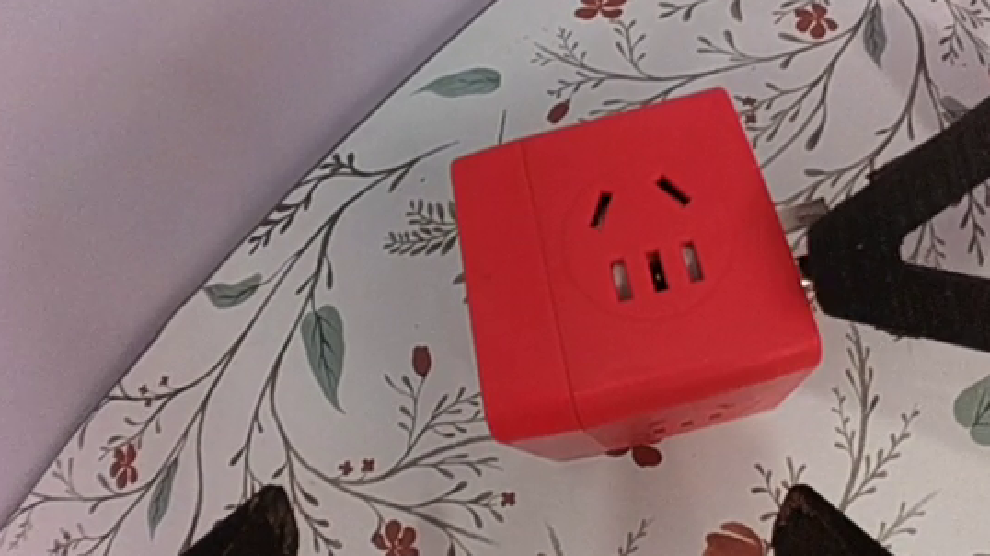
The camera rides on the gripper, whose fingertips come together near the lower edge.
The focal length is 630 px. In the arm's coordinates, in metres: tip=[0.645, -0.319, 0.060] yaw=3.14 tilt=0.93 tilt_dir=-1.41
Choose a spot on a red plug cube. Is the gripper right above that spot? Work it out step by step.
Red plug cube: pixel (639, 306)
Where the gripper would land: (584, 523)
Error right in the image: about 0.019 m
Error up in the image: about 0.037 m
Image right, in the arm's axes = (cos(yaw), sin(yaw)) = (cos(3.14), sin(3.14)) = (-1.000, 0.002)
Image up, in the arm's axes = (-sin(yaw), cos(yaw)) = (-0.002, -1.000)
Move = error right * image right + error up * image up = 0.019 * (-1.000, 0.002) + 0.037 * (-0.002, -1.000) = (-0.019, -0.037) m
New position = tip + move = (0.645, -0.319) + (-0.019, -0.037) = (0.626, -0.356) m
Distance to move = sqrt((-0.019)^2 + (-0.037)^2) = 0.042 m
Lined up (within 0.02 m)? 0.042 >= 0.02, so no
